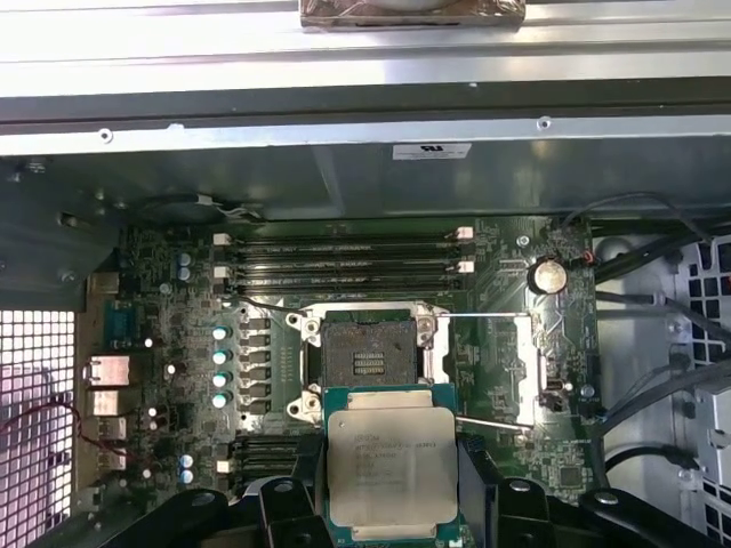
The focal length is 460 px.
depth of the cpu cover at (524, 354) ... 23.9cm.
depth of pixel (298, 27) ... 32.7cm.
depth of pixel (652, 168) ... 19.9cm.
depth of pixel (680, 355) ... 29.4cm.
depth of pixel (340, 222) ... 29.3cm.
